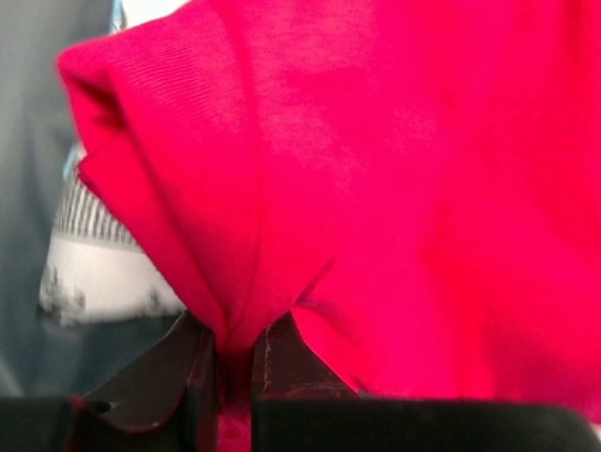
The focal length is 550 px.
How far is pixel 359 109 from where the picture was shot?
0.133m

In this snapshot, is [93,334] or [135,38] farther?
[93,334]

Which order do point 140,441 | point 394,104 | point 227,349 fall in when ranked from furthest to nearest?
point 394,104
point 227,349
point 140,441

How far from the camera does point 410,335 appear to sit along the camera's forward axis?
0.521ft

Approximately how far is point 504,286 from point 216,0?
0.109 m

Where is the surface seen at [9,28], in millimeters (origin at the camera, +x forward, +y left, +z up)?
(326, 177, 120)

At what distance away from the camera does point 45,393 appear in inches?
13.07

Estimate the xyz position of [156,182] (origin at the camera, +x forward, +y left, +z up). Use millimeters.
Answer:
(111, 29, 9)

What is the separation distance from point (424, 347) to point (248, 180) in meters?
0.081

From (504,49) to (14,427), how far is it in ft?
0.485

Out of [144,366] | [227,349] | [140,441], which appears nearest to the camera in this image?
[140,441]

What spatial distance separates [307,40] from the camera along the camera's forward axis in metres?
0.124

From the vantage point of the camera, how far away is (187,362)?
0.093 m

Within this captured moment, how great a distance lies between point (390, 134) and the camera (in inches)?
5.49

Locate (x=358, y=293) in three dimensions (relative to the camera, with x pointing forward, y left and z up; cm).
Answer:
(14.5, -1.5, -1.8)

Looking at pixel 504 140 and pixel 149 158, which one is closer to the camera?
pixel 149 158

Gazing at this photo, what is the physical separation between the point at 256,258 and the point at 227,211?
12mm

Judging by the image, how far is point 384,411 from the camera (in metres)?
0.034

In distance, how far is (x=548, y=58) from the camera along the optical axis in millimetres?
150

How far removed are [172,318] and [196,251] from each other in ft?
0.599

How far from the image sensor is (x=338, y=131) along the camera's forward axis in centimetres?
13.0

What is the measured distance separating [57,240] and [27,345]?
0.098m

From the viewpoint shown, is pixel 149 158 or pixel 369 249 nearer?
pixel 149 158
